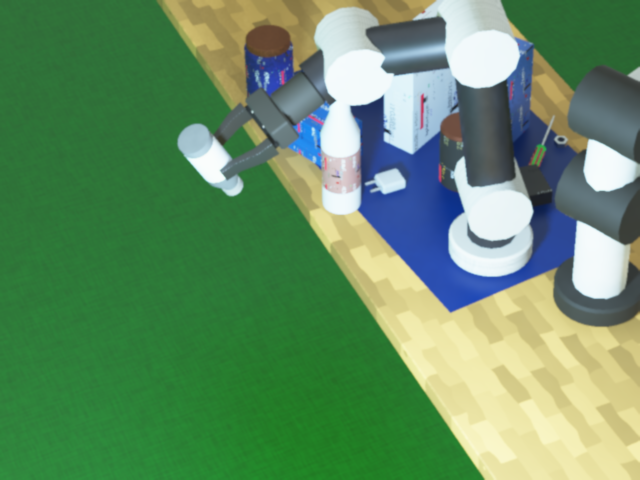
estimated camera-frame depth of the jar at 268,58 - 3.16 meters
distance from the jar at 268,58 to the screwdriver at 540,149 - 0.46 meters
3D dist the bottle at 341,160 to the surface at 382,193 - 0.13 meters
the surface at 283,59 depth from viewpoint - 3.16 meters
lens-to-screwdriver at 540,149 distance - 3.15 meters
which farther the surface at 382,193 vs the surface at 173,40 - The surface at 173,40
